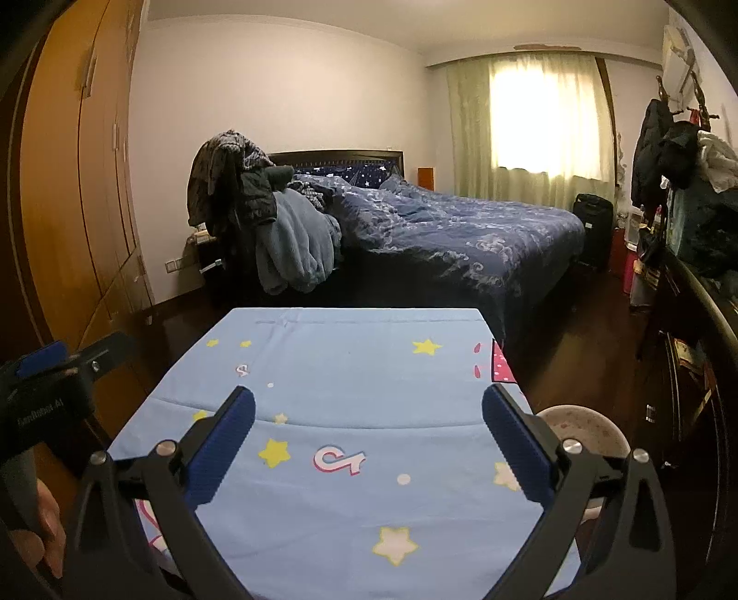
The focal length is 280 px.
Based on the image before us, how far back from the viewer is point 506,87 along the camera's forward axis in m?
2.275

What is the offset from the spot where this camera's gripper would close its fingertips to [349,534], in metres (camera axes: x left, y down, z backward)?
(0.019, 0.167, -0.064)

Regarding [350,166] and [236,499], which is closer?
[236,499]

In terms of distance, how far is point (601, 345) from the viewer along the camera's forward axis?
1171 mm

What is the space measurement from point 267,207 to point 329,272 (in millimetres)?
324

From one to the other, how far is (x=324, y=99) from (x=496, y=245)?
2.477m

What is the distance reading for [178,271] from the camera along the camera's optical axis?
1.895 meters

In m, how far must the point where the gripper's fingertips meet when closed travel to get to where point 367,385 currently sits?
0.266

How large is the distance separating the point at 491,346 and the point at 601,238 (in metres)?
2.655

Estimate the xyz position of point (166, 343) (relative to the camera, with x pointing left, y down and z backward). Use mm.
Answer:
(1341, 241, -1504)

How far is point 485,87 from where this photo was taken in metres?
2.470

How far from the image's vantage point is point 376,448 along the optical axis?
0.286 metres

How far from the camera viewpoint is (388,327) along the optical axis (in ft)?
1.744

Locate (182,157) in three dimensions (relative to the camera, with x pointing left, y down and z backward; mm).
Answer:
(1467, -1170, -1632)

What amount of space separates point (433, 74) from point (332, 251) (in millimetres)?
3645

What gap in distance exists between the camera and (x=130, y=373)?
0.552 meters

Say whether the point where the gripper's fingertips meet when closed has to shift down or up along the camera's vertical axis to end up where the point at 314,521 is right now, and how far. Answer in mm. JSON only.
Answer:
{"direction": "down", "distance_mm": 163}

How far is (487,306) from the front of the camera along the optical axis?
719 mm

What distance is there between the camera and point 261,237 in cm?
86.5

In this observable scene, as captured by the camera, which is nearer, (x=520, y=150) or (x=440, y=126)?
(x=520, y=150)

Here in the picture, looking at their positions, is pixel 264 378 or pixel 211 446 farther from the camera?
pixel 264 378

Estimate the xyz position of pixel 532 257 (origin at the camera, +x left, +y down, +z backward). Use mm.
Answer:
(-558, -170, -855)

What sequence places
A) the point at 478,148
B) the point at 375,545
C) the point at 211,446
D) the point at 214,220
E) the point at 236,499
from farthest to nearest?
the point at 478,148, the point at 214,220, the point at 236,499, the point at 375,545, the point at 211,446

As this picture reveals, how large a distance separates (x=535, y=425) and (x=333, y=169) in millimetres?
2538

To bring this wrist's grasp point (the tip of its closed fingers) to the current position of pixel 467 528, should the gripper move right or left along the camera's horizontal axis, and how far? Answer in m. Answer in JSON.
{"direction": "right", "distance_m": 0.087}

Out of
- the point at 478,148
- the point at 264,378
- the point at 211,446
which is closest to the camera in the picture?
the point at 211,446

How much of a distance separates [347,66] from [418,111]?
45.69 inches
